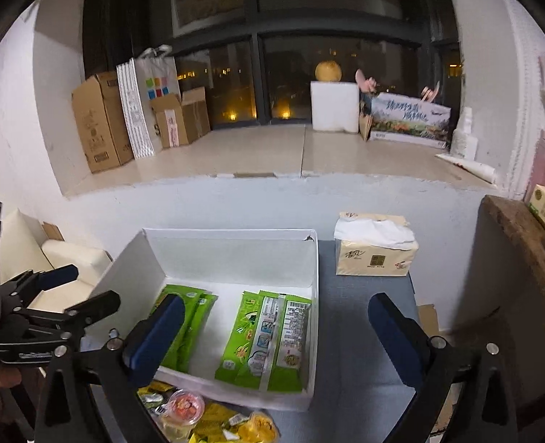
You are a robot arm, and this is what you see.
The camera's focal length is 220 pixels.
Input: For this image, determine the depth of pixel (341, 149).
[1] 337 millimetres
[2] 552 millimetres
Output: 2
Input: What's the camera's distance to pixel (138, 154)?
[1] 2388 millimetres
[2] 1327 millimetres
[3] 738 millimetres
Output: 3
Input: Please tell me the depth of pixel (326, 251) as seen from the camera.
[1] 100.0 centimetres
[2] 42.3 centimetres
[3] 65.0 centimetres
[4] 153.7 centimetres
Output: 2
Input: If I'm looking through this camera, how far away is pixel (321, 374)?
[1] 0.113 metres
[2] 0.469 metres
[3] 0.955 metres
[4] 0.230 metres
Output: 4
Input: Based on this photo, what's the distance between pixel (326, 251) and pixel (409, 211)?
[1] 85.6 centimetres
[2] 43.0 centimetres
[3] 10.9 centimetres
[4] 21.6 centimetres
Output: 4
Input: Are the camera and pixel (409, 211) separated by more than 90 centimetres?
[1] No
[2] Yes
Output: 1
